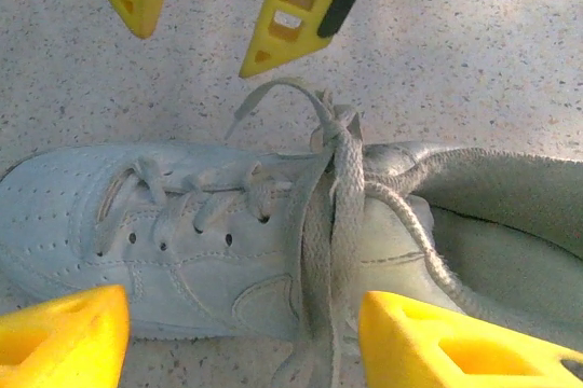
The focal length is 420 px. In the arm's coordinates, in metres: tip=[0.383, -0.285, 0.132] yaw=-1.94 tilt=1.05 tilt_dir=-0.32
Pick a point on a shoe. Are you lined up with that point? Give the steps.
Shoe: pixel (227, 241)
Where the gripper would land if it went straight down: (266, 374)
Offset right in the image ≈ -0.007 m
Offset up in the image ≈ 0.030 m
Image right, in the arm's axes = (cos(yaw), sin(yaw)) = (cos(-1.94), sin(-1.94)) = (-0.361, -0.933)
Image up, in the arm's axes = (-sin(yaw), cos(yaw)) = (0.933, -0.361)
Move = offset right · image right + offset up · image up = -0.007 · (-0.361, -0.933) + 0.030 · (0.933, -0.361) = (0.031, -0.004) m
Target = tip + move = (0.383, -0.285) + (0.031, -0.004) = (0.414, -0.289) m
Distance to move = √(0.031² + (-0.004)²) = 0.031 m
Lined up (within 0.02 m)? 0.031 ≥ 0.02, so no
